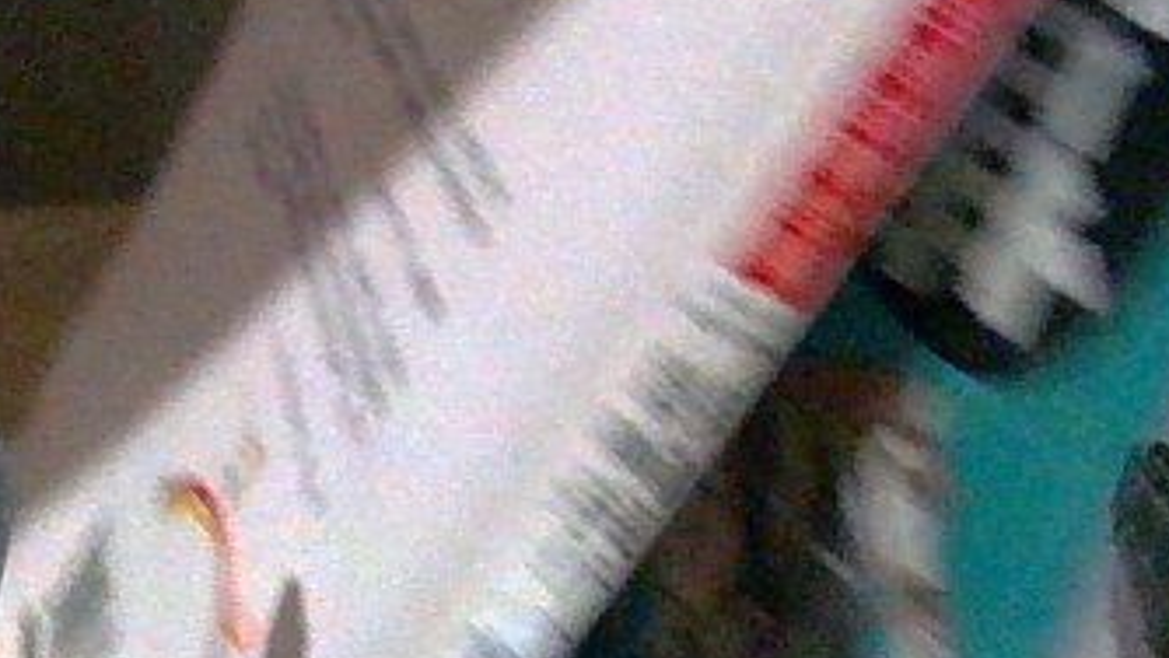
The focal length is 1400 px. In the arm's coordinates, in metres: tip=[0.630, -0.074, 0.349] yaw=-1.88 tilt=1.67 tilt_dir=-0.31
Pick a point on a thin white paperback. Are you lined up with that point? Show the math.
Thin white paperback: pixel (719, 141)
Where the gripper would land if lowered vertically: (558, 492)
Gap right in the picture: about 0.011 m
Gap up in the picture: about 0.011 m
Picture right, in the arm's axes = (cos(yaw), sin(yaw)) = (cos(-1.88), sin(-1.88)) = (-0.304, -0.953)
Picture up, in the arm's axes = (-sin(yaw), cos(yaw)) = (0.953, -0.304)
Move = gap right * picture right + gap up * picture up = 0.011 * (-0.304, -0.953) + 0.011 * (0.953, -0.304) = (0.007, -0.014) m
New position = tip + move = (0.630, -0.074) + (0.007, -0.014) = (0.637, -0.088) m
Distance to move = sqrt(0.007^2 + (-0.014)^2) = 0.016 m
Lined up (within 0.02 m)? 0.016 < 0.02, so yes
